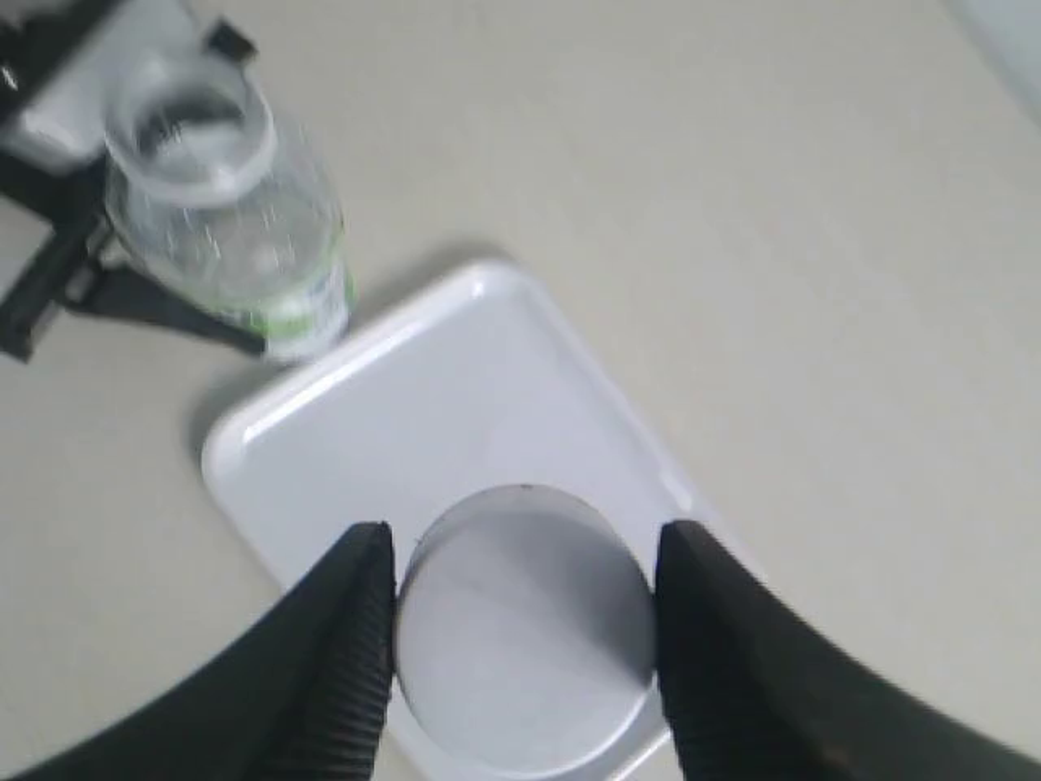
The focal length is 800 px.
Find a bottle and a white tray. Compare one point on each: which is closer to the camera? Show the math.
Bottle: pixel (222, 207), depth ≈ 22.4 cm
White tray: pixel (467, 391), depth ≈ 41.9 cm
Comparison: 22.4 < 41.9
Closer to the camera: bottle
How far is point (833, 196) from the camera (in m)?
0.484
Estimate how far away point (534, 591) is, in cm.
9.9
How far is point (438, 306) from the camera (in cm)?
42.4
